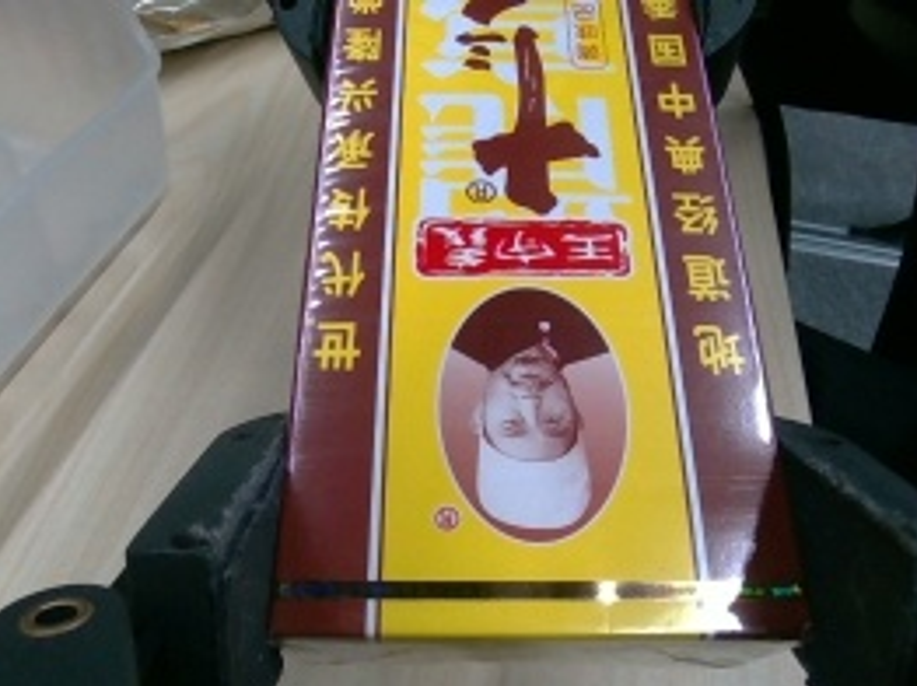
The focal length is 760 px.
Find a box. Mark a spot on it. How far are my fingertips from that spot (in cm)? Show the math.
Where the fingertips would meet: pixel (523, 471), depth ≈ 11.4 cm
Box: pixel (533, 498), depth ≈ 8.5 cm
Ahead = object depth − fingertip depth = 8.5 − 11.4 = -2.9 cm
Right of the fingertips ≈ -0.1 cm
Down from the fingertips ≈ 0.1 cm
Straight-line distance = √(ahead² + right² + down²) = √((-2.9)² + (-0.1)² + 0.1²) = 2.9 cm
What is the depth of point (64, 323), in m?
0.242
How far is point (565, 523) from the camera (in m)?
0.084
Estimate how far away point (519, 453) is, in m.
0.087
